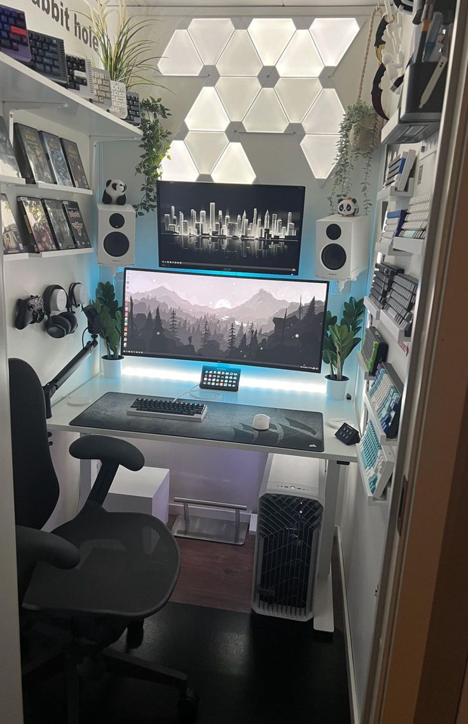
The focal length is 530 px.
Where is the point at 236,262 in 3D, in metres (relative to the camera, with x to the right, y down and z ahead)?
(0.01, -0.47, 2.52)

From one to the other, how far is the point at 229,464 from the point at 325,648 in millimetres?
1019

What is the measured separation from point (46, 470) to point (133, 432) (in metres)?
0.50

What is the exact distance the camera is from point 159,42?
2.46 m

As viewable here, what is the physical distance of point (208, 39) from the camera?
7.91ft

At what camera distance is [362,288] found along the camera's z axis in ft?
8.35

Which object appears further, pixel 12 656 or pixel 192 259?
pixel 192 259

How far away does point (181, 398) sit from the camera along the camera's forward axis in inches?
95.5

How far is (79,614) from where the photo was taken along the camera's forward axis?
137 cm

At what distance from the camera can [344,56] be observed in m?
2.34

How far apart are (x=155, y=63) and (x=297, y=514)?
2.13m

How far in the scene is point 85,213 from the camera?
249 centimetres

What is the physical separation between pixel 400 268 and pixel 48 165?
132cm

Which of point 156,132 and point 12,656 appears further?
point 156,132

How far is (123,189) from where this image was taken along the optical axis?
2.48 meters

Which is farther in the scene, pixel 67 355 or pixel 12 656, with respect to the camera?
pixel 67 355

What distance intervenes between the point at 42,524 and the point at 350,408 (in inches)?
56.0

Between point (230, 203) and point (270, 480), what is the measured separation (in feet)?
4.18

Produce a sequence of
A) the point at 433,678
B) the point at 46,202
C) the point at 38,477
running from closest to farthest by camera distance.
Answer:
1. the point at 433,678
2. the point at 38,477
3. the point at 46,202

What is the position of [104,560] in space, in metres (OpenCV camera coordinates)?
(-0.38, 0.59, 1.57)

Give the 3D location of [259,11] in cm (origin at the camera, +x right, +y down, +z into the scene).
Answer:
(11, -155, 234)

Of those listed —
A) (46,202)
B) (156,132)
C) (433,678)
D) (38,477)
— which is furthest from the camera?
(156,132)

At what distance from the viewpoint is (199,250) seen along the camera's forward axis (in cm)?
254
